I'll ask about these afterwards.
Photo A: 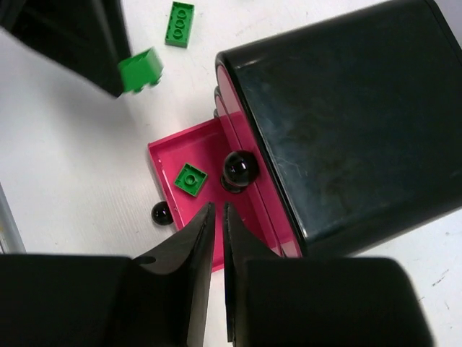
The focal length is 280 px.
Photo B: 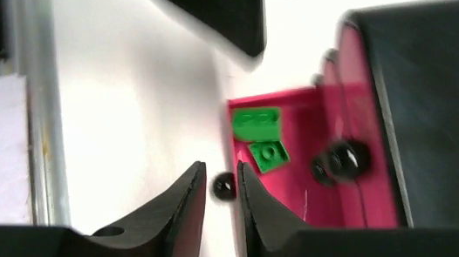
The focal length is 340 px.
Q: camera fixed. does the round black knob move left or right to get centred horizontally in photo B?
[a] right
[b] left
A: b
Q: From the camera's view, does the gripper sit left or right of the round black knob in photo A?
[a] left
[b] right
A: b
